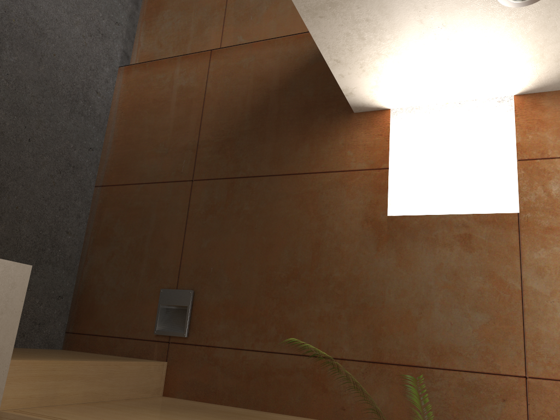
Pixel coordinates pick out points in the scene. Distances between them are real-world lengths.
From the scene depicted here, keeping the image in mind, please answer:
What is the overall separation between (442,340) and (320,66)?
1672 millimetres

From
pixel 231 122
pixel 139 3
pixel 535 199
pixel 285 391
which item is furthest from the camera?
pixel 139 3

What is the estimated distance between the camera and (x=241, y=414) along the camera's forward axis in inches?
89.0

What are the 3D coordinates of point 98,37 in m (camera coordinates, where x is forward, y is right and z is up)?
(3.39, -1.27, 1.21)

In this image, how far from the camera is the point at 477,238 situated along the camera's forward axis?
2256 mm

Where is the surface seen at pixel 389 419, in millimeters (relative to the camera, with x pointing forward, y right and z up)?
(2183, 491, -942)

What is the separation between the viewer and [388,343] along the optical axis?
2277mm

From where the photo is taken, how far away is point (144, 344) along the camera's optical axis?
280 cm

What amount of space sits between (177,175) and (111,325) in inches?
39.3

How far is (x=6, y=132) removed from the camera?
107 inches

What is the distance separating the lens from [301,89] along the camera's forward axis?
9.45ft

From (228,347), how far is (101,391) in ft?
2.16

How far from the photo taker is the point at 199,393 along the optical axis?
102 inches

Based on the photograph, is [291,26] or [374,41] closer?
[374,41]

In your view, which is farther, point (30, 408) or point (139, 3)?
point (139, 3)

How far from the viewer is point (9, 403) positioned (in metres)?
1.82

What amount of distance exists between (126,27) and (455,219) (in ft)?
9.16

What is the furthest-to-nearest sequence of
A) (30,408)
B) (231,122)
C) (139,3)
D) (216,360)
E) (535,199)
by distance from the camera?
(139,3), (231,122), (216,360), (535,199), (30,408)

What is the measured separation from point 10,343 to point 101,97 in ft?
6.72

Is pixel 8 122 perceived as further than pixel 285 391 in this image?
Yes

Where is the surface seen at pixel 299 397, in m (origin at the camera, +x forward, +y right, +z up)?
(2.37, 0.09, -0.92)

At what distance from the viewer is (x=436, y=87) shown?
237 cm

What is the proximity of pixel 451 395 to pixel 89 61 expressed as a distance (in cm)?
299
